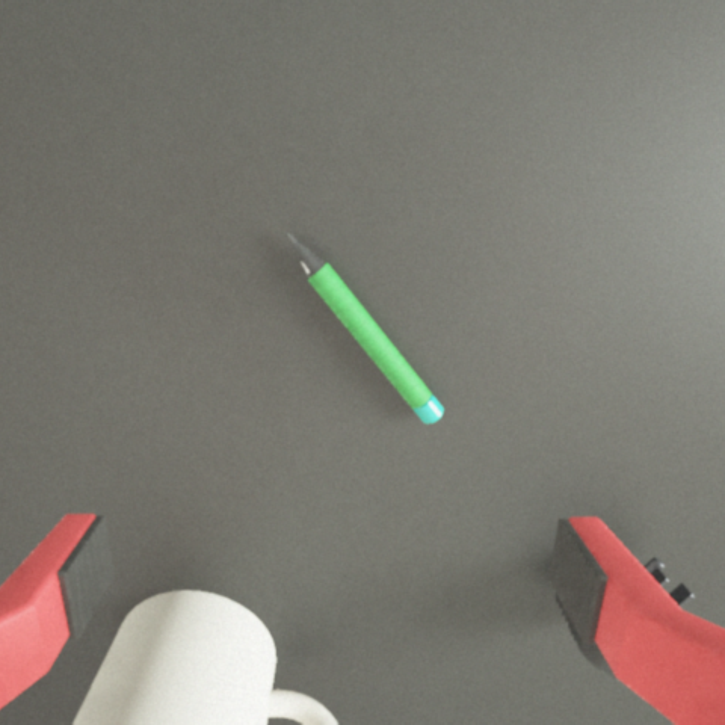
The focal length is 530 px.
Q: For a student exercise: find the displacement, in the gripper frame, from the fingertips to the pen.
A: Right by 1.3 cm, up by 1.9 cm and forward by 9.1 cm
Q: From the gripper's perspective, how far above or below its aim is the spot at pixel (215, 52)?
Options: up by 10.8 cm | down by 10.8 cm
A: up by 10.8 cm
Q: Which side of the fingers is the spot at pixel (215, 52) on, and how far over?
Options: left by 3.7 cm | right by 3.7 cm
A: left by 3.7 cm
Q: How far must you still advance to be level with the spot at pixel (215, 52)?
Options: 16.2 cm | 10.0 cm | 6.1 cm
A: 10.0 cm
